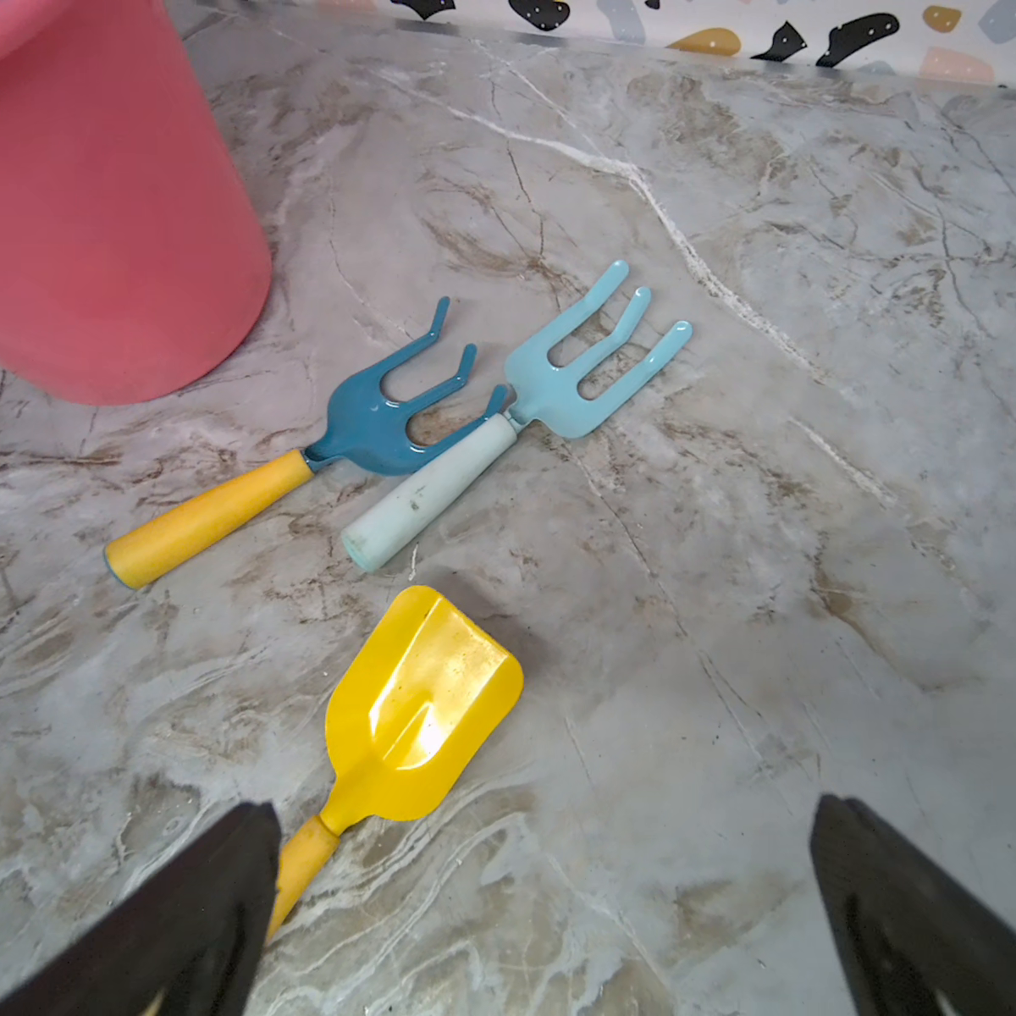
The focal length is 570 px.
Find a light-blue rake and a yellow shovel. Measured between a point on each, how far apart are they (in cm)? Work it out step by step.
Light-blue rake: at (568, 388), depth ≈ 32.4 cm
Yellow shovel: at (420, 704), depth ≈ 26.3 cm
Difference across the image ≈ 16.4 cm
Depth difference = 32.4 - 26.3 = 6.1 cm
Distance = √(difference across the image² + depth difference²) = √(16.4² + 6.1²) = 17.5 cm
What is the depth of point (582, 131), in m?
0.406
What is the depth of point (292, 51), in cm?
44.6
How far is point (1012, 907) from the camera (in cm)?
24.0
